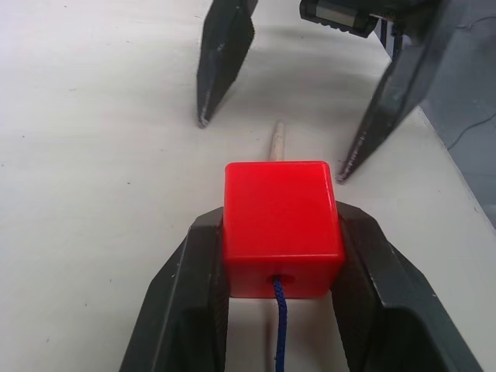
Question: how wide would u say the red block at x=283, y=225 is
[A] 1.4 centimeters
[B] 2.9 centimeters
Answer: B

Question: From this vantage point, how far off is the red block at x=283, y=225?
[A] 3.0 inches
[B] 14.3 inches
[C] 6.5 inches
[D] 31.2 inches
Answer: A

